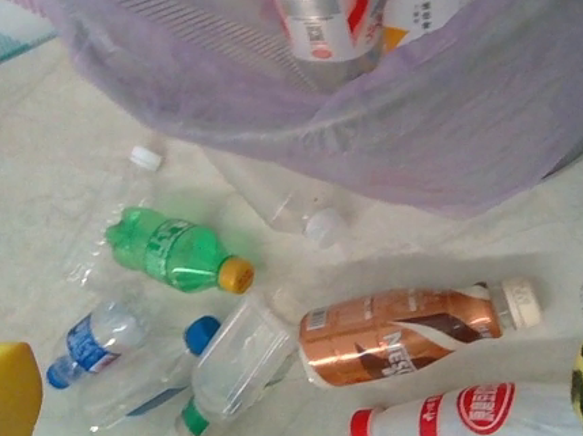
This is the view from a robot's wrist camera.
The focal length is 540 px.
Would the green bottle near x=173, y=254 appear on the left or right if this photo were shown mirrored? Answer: Right.
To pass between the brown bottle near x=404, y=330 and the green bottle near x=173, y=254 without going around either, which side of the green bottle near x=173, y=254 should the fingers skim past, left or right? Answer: Right.
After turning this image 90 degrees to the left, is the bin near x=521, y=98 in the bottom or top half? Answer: Top.
